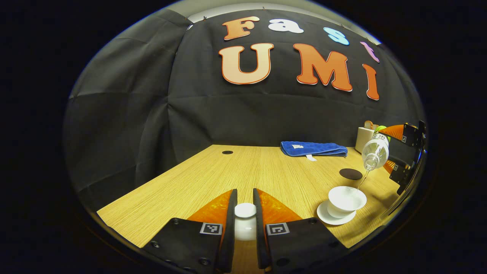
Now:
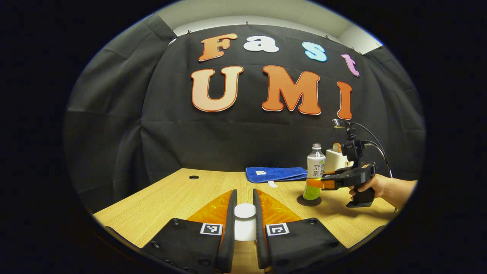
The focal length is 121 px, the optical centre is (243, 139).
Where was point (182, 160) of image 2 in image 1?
[214, 136]
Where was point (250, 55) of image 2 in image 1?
[277, 34]
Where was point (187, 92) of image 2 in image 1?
[216, 68]
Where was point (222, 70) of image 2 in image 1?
[252, 46]
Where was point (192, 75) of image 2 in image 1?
[220, 52]
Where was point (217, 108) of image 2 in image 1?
[251, 81]
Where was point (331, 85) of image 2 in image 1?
[357, 66]
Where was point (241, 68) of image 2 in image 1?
[271, 45]
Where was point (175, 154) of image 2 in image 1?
[206, 130]
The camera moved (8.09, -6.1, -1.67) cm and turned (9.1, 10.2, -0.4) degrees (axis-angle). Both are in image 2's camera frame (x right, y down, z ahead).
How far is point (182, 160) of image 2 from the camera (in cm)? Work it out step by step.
Match in image 1: (214, 136)
Lens distortion: too large to triangulate
Estimated depth ≈ 69.6 cm
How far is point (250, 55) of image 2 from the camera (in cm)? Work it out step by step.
Match in image 1: (277, 34)
Lens distortion: too large to triangulate
Estimated depth ≈ 60.3 cm
